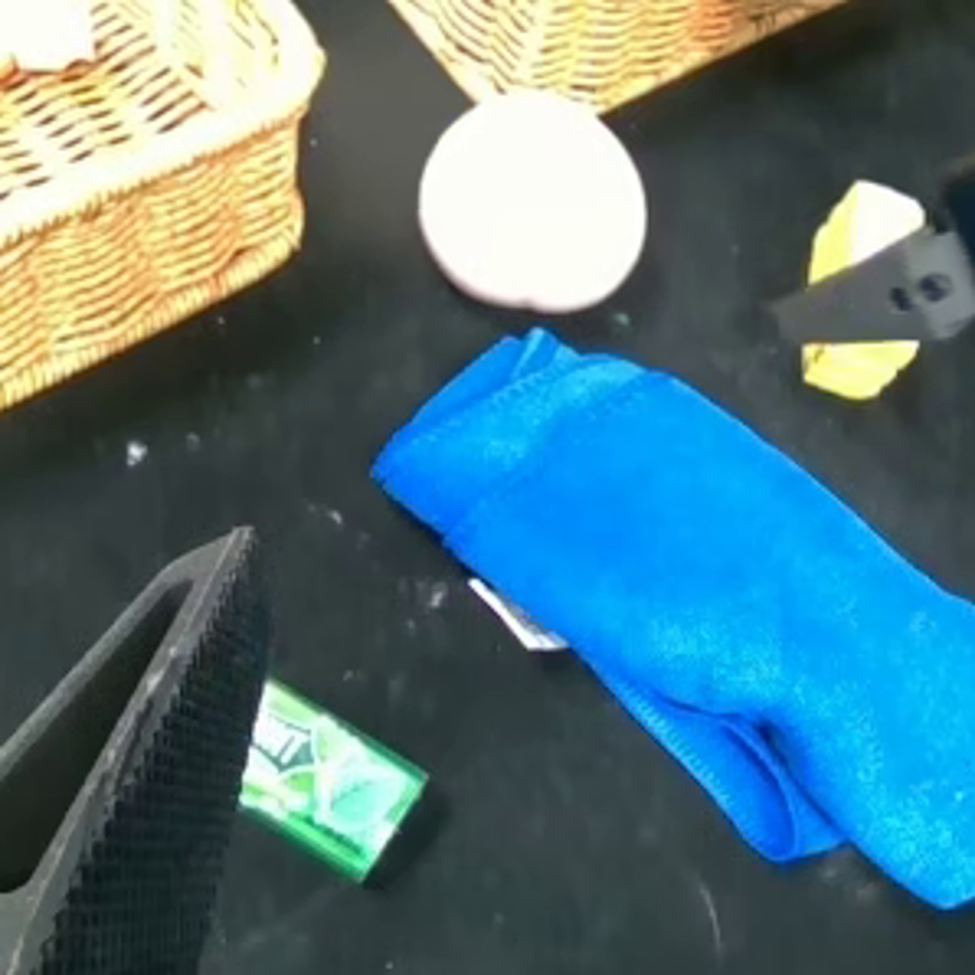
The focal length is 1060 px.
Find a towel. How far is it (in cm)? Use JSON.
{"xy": [744, 639], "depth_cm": 26.2}
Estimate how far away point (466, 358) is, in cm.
33.1
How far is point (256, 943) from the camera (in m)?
0.254
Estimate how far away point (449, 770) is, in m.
0.282
